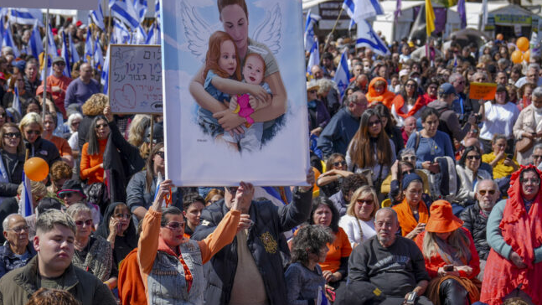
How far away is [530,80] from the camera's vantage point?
47.7ft

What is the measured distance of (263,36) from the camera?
4844 mm

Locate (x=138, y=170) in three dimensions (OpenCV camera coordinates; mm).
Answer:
(-1236, 169, 9163)

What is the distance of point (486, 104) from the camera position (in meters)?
13.0

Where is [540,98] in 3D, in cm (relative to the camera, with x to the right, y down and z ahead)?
(329, -66, 1229)

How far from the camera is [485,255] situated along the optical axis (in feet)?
28.4

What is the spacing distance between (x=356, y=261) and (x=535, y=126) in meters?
6.24

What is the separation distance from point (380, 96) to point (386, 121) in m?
3.56

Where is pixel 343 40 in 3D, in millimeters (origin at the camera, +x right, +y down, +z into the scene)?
(1895, -2953, 26163)

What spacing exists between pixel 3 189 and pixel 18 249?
2.36 m

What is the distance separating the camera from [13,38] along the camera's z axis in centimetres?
2492

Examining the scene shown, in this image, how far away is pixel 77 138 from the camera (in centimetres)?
1039

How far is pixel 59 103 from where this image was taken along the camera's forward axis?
1416cm

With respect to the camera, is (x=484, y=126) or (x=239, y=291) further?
(x=484, y=126)

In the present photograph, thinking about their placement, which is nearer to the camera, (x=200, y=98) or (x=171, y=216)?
(x=200, y=98)

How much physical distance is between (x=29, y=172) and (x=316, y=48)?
1064cm

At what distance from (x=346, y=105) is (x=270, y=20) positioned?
582cm

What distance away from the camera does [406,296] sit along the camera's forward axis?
262 inches

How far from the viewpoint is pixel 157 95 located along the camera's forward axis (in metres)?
8.83

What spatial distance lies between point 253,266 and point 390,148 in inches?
146

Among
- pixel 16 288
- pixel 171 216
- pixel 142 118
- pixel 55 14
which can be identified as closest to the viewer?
pixel 16 288

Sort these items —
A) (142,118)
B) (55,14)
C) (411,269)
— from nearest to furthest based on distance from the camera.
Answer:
(411,269) → (142,118) → (55,14)
